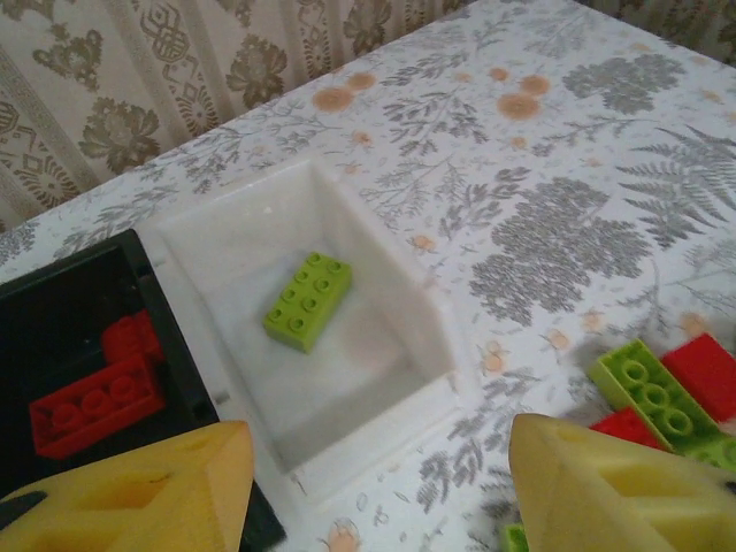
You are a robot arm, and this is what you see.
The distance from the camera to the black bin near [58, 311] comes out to 255 mm.
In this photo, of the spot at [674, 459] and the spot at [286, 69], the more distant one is the spot at [286, 69].
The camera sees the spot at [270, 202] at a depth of 289 mm.
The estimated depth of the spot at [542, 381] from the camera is 278 mm.
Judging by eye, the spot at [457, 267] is 328 mm from the camera.
